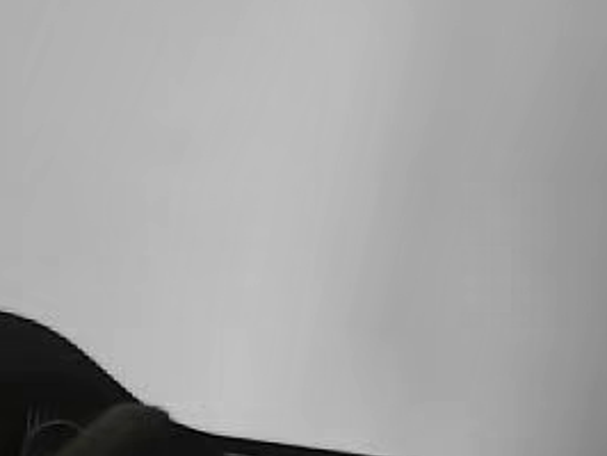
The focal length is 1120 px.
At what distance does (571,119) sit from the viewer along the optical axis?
291 mm

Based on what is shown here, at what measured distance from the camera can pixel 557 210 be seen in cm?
29.0

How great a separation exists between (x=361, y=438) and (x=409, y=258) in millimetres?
49

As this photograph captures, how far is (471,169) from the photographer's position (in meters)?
0.29

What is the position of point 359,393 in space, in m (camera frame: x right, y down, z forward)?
(0.015, 0.044, 0.295)

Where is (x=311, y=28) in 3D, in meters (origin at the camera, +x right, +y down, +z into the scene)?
(0.002, -0.053, 0.304)

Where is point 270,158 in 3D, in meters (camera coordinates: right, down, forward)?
(-0.009, -0.019, 0.304)

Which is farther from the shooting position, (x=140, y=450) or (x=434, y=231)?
(x=434, y=231)

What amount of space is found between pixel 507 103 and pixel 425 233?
4.1 centimetres

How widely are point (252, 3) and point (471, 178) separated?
75 millimetres

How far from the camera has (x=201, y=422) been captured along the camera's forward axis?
0.30 metres

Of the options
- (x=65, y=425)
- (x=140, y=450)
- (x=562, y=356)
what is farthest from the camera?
(x=65, y=425)

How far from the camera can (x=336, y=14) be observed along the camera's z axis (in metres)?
0.30

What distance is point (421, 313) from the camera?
0.965 feet

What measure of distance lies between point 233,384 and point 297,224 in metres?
0.04

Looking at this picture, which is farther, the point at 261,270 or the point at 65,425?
the point at 65,425

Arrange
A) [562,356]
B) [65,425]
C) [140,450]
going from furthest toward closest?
1. [65,425]
2. [562,356]
3. [140,450]

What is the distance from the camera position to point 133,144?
310mm

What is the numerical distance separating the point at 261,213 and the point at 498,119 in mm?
68

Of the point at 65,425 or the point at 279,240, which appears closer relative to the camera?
the point at 279,240

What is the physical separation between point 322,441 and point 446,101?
0.315ft

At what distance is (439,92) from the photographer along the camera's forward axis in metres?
0.30

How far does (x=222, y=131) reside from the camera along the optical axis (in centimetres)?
30.6
